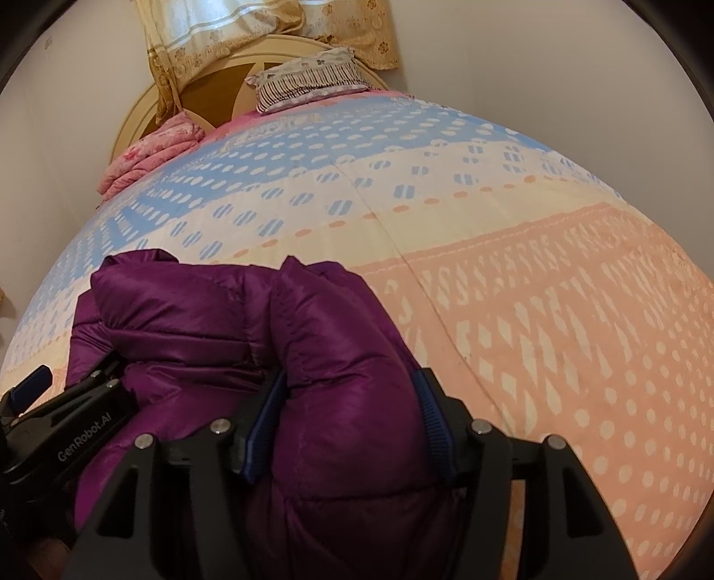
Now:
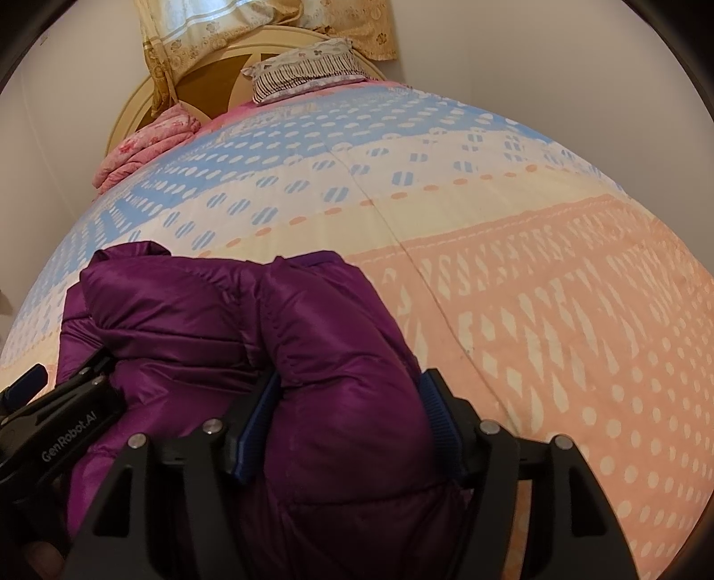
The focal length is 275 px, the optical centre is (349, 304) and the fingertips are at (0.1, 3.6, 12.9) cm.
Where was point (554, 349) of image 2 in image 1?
[548, 354]
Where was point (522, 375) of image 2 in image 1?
[516, 380]
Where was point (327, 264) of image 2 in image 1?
[334, 272]
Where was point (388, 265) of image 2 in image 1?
[390, 277]
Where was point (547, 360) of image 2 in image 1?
[541, 365]
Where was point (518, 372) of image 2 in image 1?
[513, 377]
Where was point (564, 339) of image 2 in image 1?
[558, 345]
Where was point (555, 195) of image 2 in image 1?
[552, 205]
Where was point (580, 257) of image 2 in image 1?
[575, 266]
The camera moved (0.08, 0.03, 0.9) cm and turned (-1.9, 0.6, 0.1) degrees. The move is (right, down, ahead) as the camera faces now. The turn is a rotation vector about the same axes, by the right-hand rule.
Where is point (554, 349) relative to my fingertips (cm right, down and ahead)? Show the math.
Same point in image 1: (548, 354)
Lens distortion: too large to triangulate
Depth ~ 11.2 cm
Right of the camera ~ 10.7 cm
Down from the camera ~ 2.3 cm
Offset = (right, down, depth) - fingertips = (10.7, 2.3, 11.2) - (0.1, 3.6, 12.9) = (10.6, -1.3, -1.7) cm
Would closing now pinch that exact spot? no
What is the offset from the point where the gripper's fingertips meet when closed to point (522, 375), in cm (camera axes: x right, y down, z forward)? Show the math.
Same point in image 1: (516, 380)
Lens distortion: significant, but it mostly cancels in the depth
Without the rotation = (516, 380) rotated by (1.9, -0.6, -0.1) degrees = (511, 370)
Parallax in x = 511 - 522 = -11 px
Pixels from centre = 511 - 349 = 162 px
Depth = (focal length * move right - pixels from centre * move ahead) / parallax = (275 * 0.08 - 162 * 0.9) / (-11) = (22 - 145.8) / (-11) = -123.8 / (-11) = 11.3 cm
Right of the camera ~ 8.5 cm
Down from the camera ~ 3.5 cm
Offset = (right, down, depth) - fingertips = (8.5, 3.5, 11.3) - (0.1, 3.6, 12.9) = (8.4, -0.1, -1.6) cm
Would closing now pinch that exact spot? no
